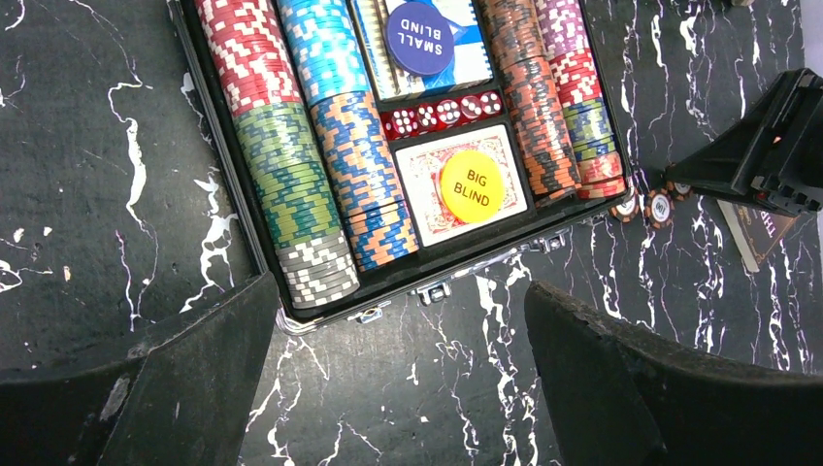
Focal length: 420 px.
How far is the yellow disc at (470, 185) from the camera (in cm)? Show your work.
True size ≈ 4.8 cm
Opposite edges: (464, 151), (477, 222)
Size in pixels = √((477 − 464)² + (222 − 151)²) = 72 px
Depth = focal length × true size / size in pixels = 420 × 4.8 / 72 = 28.0 cm
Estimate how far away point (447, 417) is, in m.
0.313
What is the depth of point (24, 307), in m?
0.213
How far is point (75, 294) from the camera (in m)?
0.222
